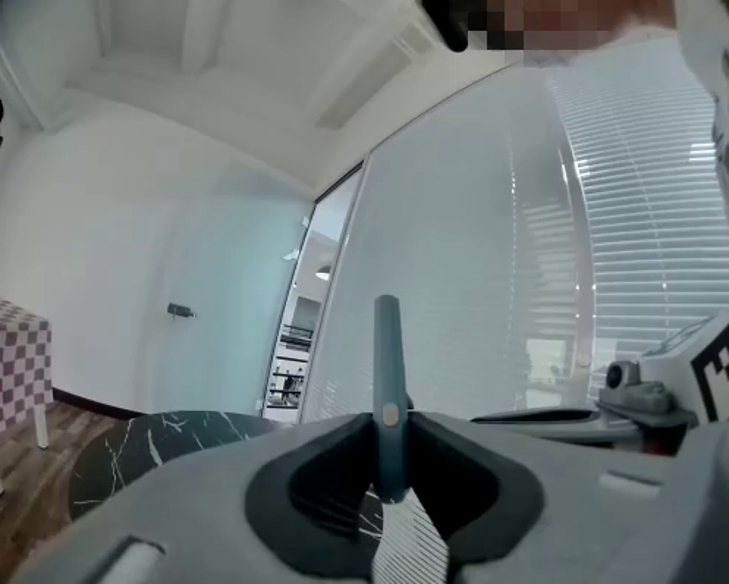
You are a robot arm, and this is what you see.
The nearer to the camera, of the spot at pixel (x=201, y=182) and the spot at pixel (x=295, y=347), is the spot at pixel (x=201, y=182).
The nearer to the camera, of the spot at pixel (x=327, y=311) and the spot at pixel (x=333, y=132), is the spot at pixel (x=327, y=311).
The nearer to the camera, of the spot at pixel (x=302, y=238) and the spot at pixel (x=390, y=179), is the spot at pixel (x=390, y=179).
